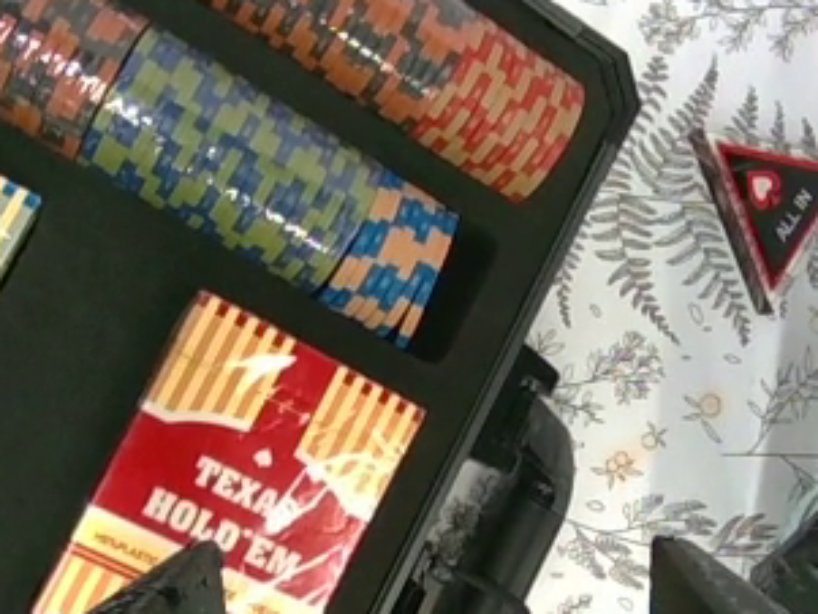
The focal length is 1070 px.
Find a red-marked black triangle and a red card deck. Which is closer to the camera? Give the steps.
Red-marked black triangle: pixel (773, 199), depth ≈ 37.8 cm
Red card deck: pixel (259, 446), depth ≈ 26.5 cm
Compare the depths: 26.5 < 37.8
Closer: red card deck
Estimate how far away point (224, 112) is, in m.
0.25
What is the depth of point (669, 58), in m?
0.37
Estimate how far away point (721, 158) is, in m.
0.37
